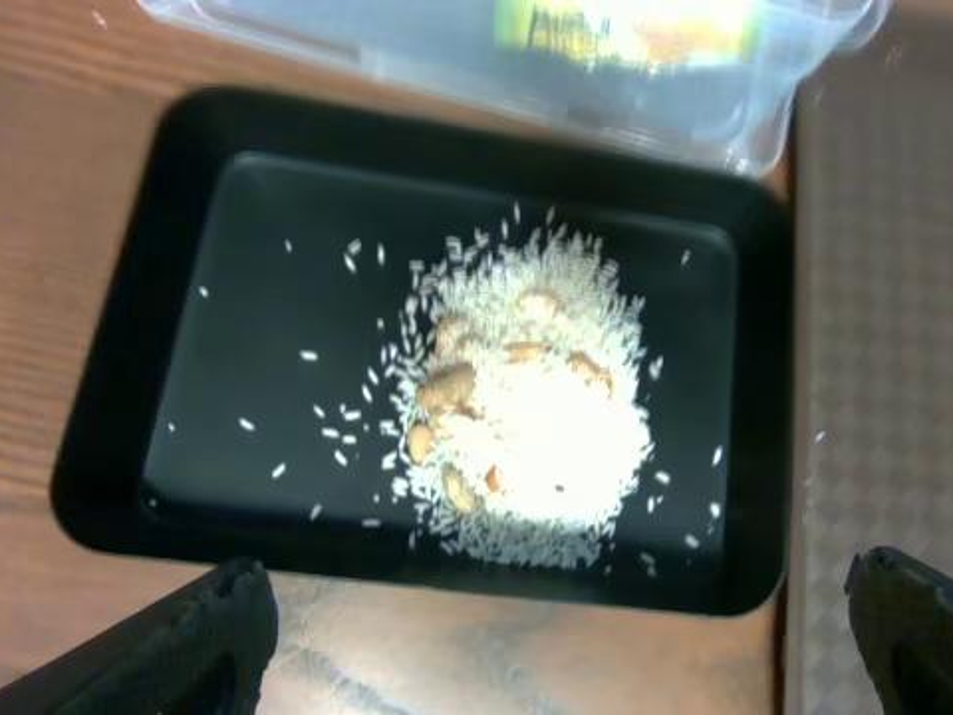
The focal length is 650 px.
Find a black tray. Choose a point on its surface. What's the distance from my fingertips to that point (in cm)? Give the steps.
Where the fingertips would meet: pixel (550, 587), depth ≈ 9.5 cm
Black tray: pixel (276, 169), depth ≈ 29.8 cm
Ahead = object depth - fingertip depth = 29.8 - 9.5 = 20.3 cm
Right of the fingertips ≈ -12.9 cm
Down from the fingertips ≈ -12.2 cm
Distance = √(ahead² + right² + down²) = √(20.3² + (-12.9)² + (-12.2)²) = 27.0 cm
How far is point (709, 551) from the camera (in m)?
0.286
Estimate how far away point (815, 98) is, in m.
0.347
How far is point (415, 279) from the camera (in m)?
0.294
